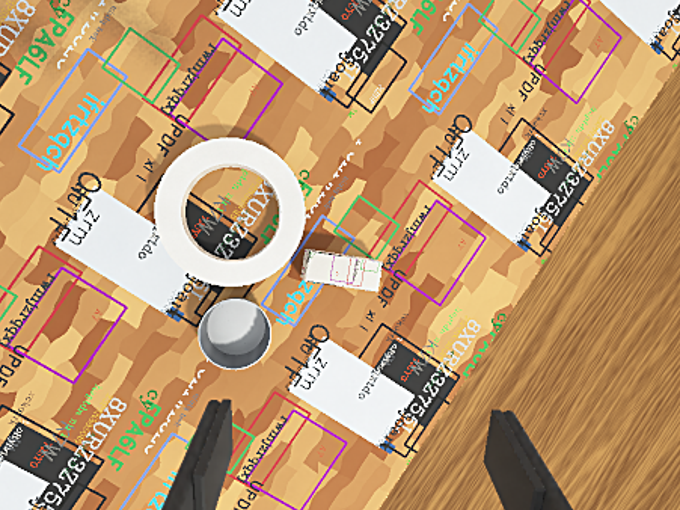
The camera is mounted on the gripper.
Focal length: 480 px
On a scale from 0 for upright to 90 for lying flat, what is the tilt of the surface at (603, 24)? 90°.
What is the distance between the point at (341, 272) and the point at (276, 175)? 9.1cm.
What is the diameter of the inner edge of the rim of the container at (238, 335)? 5.4cm.
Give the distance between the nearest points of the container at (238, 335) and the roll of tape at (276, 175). 0.9cm.
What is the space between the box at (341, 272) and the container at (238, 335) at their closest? 4.0cm.
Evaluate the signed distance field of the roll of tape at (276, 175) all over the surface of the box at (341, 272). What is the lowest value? 0.9cm.
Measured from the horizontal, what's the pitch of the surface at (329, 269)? 0°.
